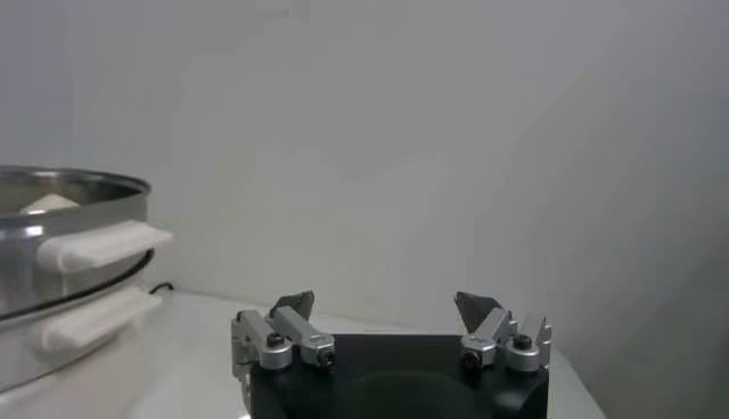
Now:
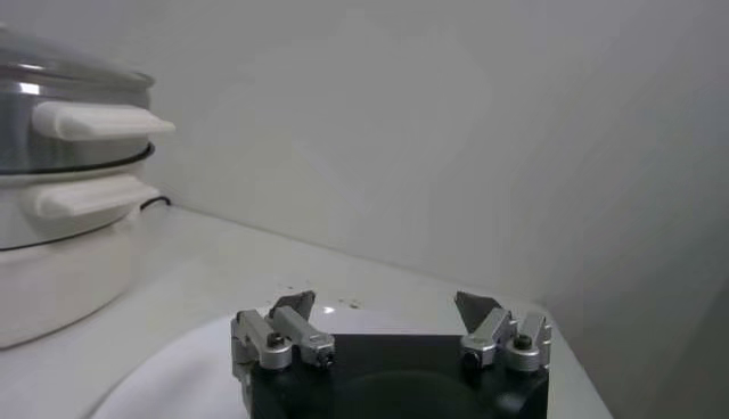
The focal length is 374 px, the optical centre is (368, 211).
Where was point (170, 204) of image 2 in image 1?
[172, 289]
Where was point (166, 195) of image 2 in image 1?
[169, 280]
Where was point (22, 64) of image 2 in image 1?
[25, 211]
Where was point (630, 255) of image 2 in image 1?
[634, 289]
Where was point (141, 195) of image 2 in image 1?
[145, 306]
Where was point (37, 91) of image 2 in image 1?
[40, 232]
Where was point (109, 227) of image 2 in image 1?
[115, 339]
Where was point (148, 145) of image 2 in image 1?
[148, 251]
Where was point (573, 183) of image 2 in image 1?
[566, 226]
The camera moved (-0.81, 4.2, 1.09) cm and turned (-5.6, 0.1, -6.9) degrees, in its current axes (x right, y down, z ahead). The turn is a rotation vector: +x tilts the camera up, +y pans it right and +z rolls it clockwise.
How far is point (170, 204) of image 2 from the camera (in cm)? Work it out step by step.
Same point in image 1: (172, 289)
Lens distortion: small
Without the rotation = (172, 289) rotated by (5.6, -0.1, 6.9) degrees = (168, 228)
Shift in y = 228 - 204 = 24 px
Pixels from centre = 228 - 211 = 17 px
Depth = (focal length * move down - pixels from centre * move ahead) / shift = (374 * 4.2 - 17 * 1.09) / 24 = (1570.8 - 18.53) / 24 = 1552.27 / 24 = 64.7 cm
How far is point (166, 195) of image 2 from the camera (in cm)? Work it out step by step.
Same point in image 1: (169, 280)
Lens distortion: small
Without the rotation = (169, 280) rotated by (5.6, -0.1, 6.9) degrees = (166, 219)
Shift in y = 219 - 195 = 24 px
Pixels from centre = 219 - 211 = 8 px
Depth = (focal length * move down - pixels from centre * move ahead) / shift = (374 * 4.2 - 8 * 1.09) / 24 = (1570.8 - 8.72) / 24 = 1562.08 / 24 = 65.1 cm
